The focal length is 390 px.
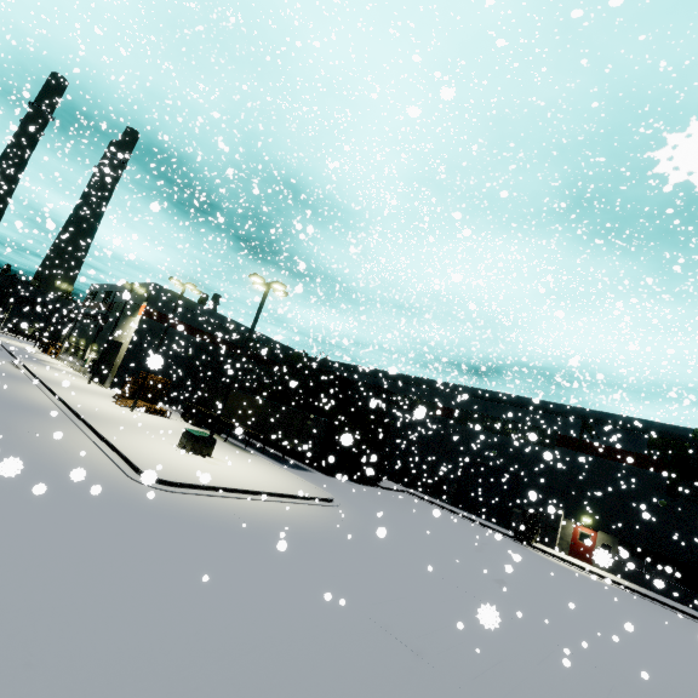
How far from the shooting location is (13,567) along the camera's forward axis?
267 inches

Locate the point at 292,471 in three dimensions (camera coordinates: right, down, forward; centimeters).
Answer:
(-385, 838, 2641)

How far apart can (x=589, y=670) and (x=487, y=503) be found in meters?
23.7

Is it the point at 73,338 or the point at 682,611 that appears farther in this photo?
the point at 73,338

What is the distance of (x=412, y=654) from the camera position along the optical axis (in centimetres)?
850

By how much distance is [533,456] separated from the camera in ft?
106

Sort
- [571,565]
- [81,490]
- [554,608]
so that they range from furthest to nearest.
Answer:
[571,565]
[554,608]
[81,490]

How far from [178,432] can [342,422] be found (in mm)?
12564

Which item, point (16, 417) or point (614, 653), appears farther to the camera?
point (16, 417)

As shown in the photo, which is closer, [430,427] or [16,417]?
[16,417]

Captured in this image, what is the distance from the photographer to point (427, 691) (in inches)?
291

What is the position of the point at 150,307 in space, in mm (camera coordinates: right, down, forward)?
(-19406, -4040, 37502)

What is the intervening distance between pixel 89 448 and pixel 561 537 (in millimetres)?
31301

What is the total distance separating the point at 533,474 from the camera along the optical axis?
105ft

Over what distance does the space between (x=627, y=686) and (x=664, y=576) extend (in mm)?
20366

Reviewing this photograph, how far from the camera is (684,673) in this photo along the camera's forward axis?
13.2 metres

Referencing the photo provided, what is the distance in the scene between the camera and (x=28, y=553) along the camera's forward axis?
733 centimetres

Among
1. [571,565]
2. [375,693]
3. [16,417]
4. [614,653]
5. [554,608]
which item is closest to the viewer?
[375,693]

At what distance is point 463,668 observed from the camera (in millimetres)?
8658

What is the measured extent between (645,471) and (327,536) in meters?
25.1

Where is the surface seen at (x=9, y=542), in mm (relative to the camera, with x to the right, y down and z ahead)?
(-6599, 3760, 7464)

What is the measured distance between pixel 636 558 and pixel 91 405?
36971 millimetres

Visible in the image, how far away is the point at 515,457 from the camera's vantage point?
33101mm
